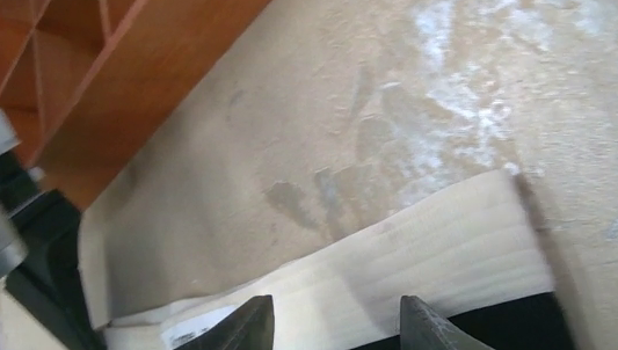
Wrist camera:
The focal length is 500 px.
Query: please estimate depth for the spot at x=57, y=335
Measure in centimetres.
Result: about 28.3 cm
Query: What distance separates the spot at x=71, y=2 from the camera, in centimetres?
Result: about 30.8 cm
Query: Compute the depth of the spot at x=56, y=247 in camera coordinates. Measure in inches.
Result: about 9.3 in
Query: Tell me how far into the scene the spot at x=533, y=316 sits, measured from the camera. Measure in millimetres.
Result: about 130 mm
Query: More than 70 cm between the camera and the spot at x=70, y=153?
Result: no
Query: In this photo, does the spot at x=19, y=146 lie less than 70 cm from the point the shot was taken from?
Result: yes
